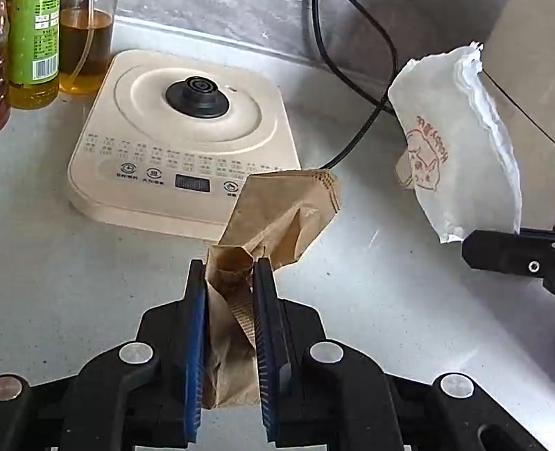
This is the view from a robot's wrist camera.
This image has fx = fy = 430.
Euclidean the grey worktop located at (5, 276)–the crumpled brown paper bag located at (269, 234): 6.6 inches
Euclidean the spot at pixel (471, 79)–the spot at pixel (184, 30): 12.8 inches
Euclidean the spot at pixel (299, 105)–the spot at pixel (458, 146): 11.8 inches
